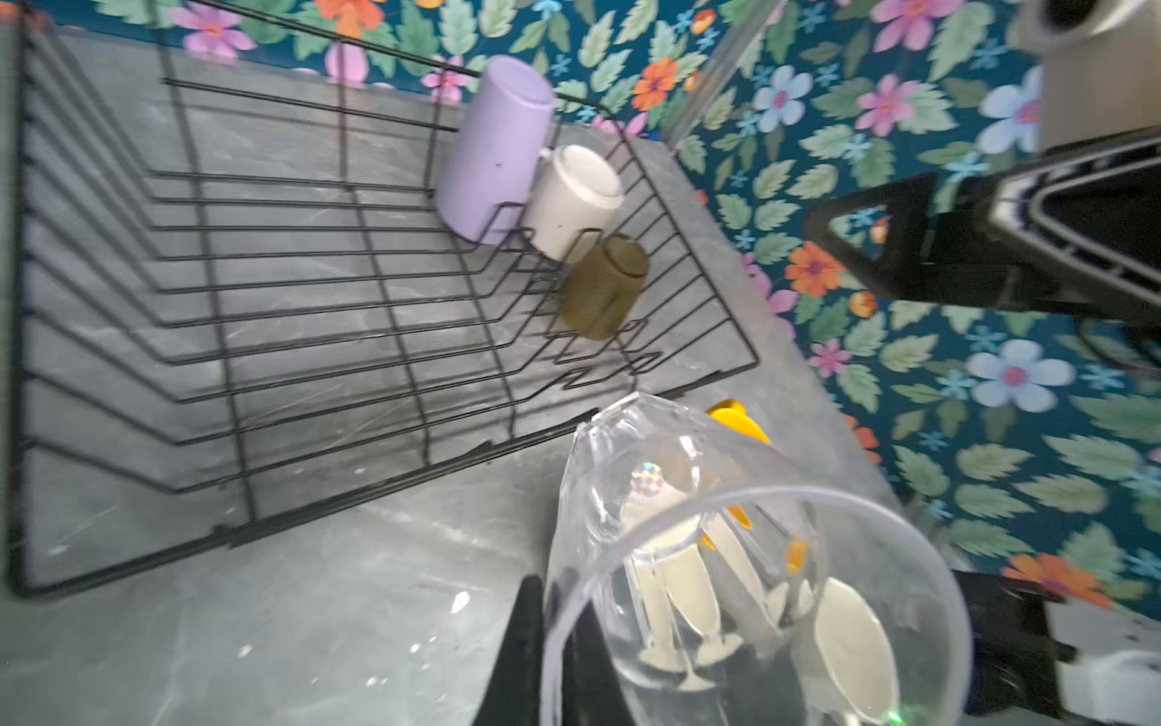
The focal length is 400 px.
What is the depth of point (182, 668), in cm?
21.0
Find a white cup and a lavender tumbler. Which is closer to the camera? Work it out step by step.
White cup: pixel (578, 195), depth: about 38.6 cm
Lavender tumbler: pixel (490, 172), depth: about 34.8 cm
Comparison: 34.8 < 38.6
Answer: lavender tumbler
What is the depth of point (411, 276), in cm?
37.8
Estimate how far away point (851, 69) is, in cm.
59.6
